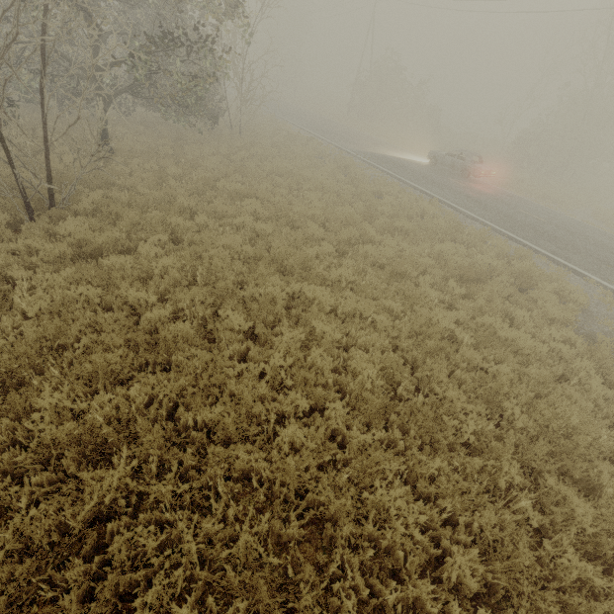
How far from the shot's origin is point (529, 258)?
10058 mm

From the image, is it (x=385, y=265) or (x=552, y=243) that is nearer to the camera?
(x=385, y=265)

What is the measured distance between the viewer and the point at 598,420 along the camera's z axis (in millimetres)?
5669

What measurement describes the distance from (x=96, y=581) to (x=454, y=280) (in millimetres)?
9253

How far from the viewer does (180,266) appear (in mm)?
6927

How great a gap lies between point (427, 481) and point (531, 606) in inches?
55.5

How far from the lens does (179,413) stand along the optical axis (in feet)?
14.1

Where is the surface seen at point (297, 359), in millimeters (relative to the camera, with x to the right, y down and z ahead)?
(-171, 898, 5404)

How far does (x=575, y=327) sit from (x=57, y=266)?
1193 centimetres

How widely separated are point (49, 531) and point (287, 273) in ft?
19.8

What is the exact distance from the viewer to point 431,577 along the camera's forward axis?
3561 millimetres

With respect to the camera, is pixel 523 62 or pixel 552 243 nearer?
pixel 552 243

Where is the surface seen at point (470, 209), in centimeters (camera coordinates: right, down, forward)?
(766, -459, 1495)

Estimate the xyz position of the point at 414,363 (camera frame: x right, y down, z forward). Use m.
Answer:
(2.09, 1.10, 6.15)

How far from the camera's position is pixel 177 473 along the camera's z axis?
3.93 m

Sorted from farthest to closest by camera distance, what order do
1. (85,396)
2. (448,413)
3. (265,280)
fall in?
(265,280)
(448,413)
(85,396)

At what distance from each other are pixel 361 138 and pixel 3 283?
27.1m

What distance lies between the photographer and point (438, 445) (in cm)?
464

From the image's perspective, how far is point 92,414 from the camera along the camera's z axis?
4.04m

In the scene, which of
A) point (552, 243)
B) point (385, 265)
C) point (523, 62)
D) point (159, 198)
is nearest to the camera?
point (385, 265)

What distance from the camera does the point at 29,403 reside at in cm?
404

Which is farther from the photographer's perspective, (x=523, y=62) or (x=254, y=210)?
(x=523, y=62)
